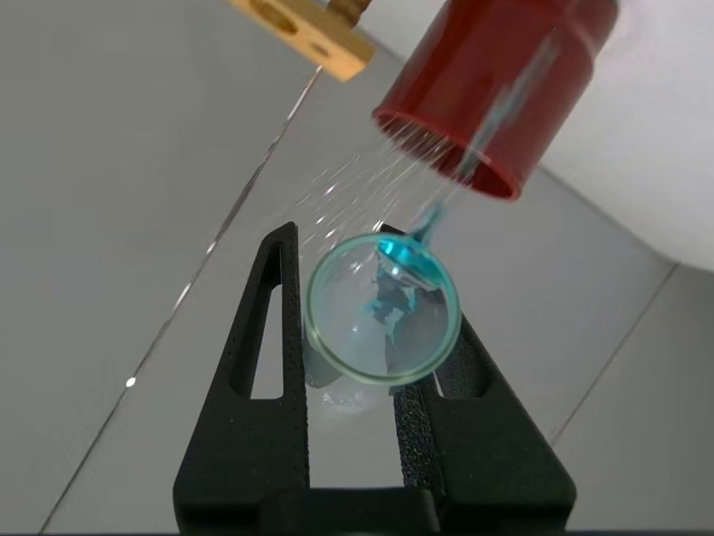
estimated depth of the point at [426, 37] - 9.5in
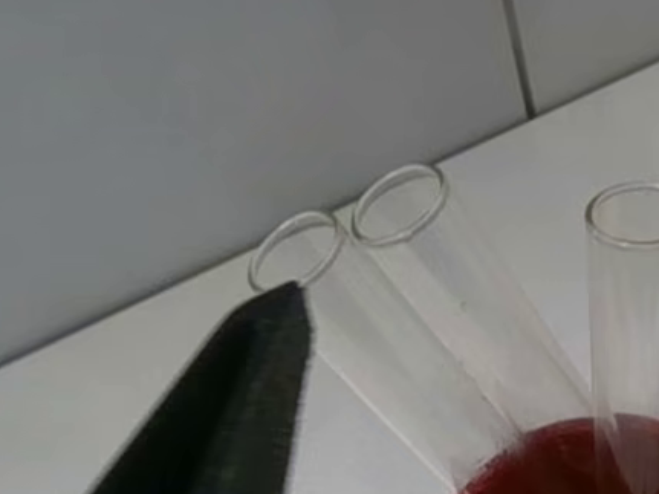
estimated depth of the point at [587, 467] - 8.5in
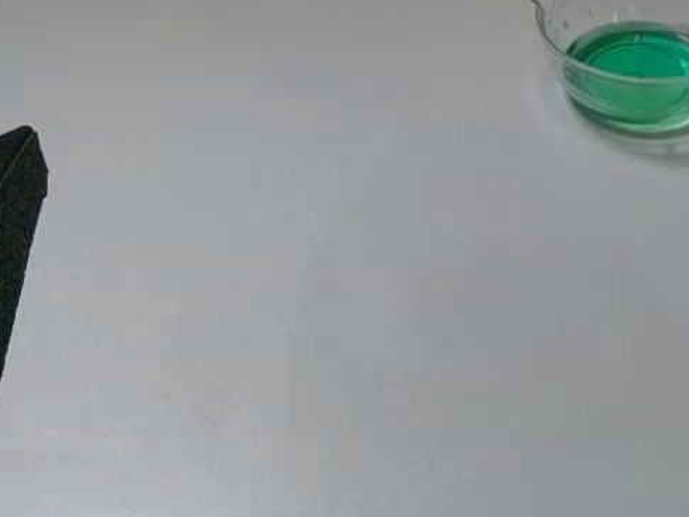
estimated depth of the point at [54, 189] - 15.8in
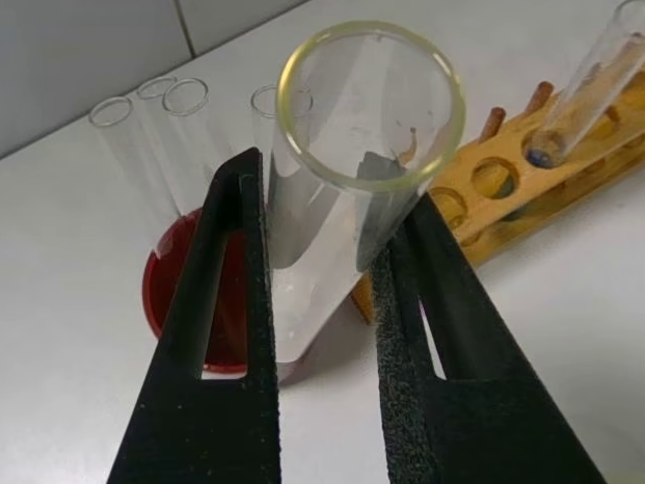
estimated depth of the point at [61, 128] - 17.3in
